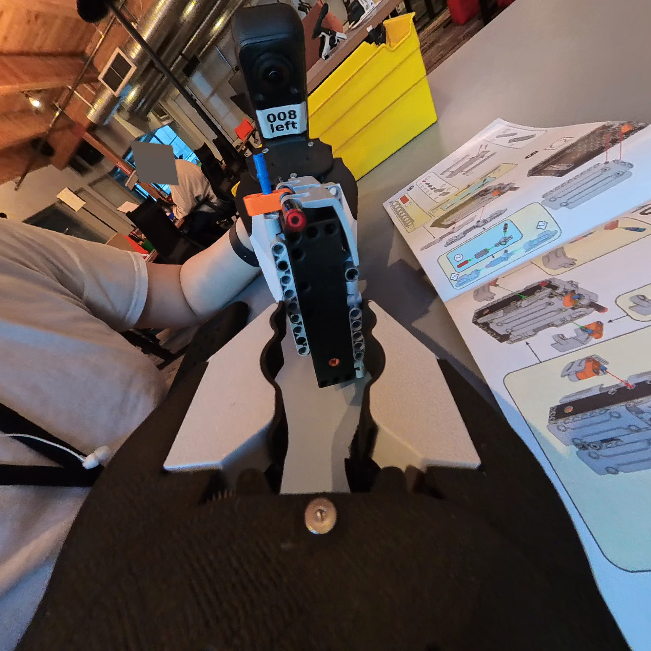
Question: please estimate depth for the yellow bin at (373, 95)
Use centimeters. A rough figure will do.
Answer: 32 cm

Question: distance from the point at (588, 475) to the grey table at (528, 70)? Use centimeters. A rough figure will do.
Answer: 38 cm

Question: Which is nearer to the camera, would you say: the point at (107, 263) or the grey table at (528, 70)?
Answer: the grey table at (528, 70)

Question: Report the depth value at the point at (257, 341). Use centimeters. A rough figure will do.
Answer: 10 cm

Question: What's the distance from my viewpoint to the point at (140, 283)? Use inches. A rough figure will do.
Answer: 15 in

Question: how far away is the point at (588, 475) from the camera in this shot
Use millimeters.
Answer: 93 mm

